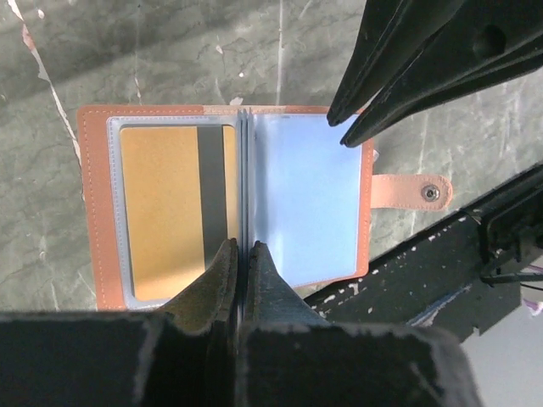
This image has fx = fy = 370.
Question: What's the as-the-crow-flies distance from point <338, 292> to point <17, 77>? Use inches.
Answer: 8.7 inches.

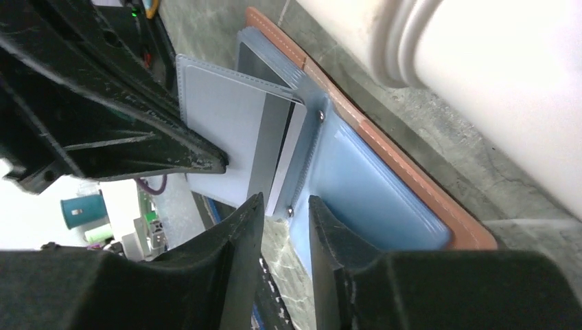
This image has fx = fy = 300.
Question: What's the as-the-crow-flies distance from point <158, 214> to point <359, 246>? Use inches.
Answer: 28.9 inches.

